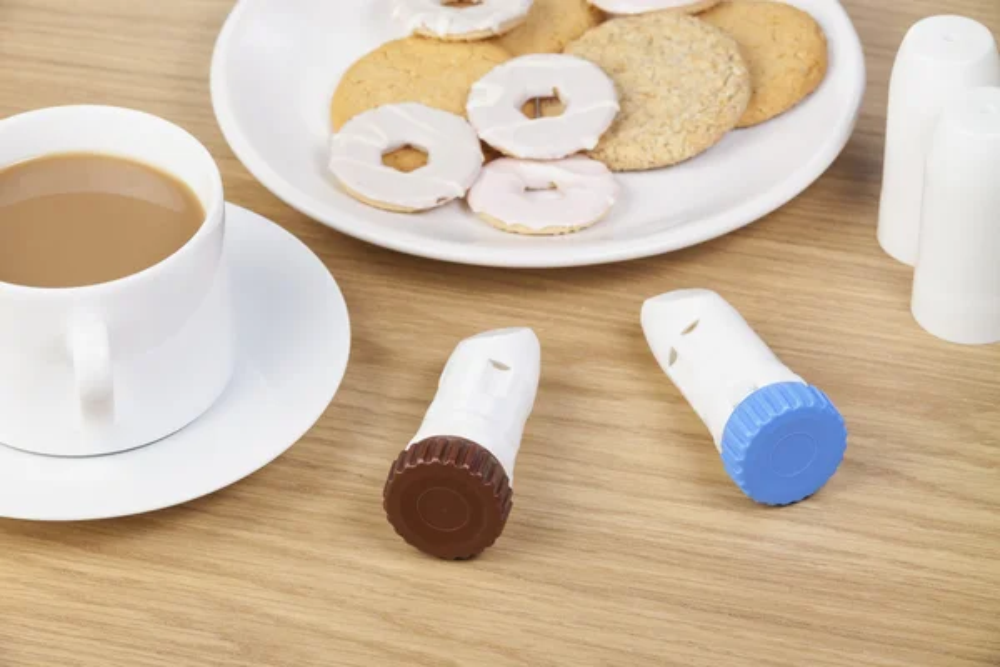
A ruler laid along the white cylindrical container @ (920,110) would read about 7.8 centimeters.
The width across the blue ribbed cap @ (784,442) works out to 3.6 centimeters.
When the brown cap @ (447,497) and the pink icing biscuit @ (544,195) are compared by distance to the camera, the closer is the brown cap.
